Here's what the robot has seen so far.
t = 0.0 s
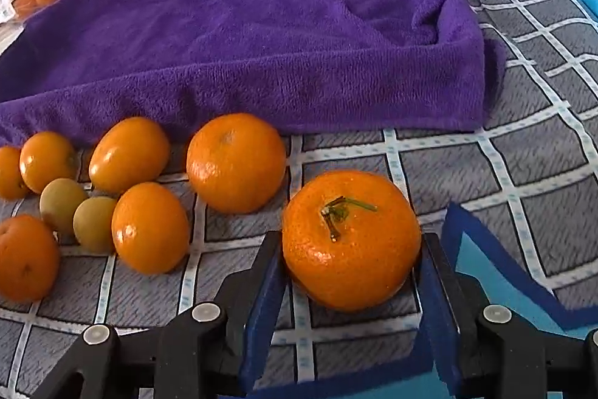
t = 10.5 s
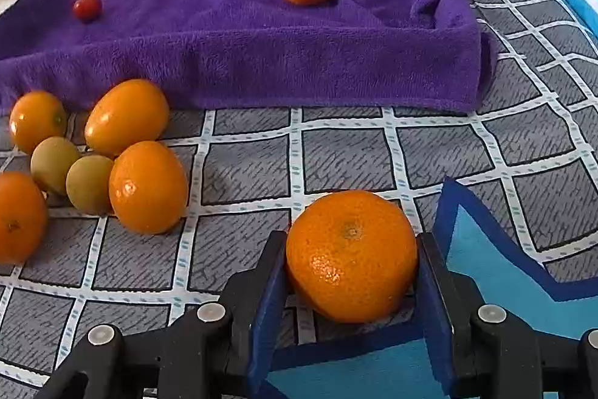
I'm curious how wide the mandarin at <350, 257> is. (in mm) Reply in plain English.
36 mm
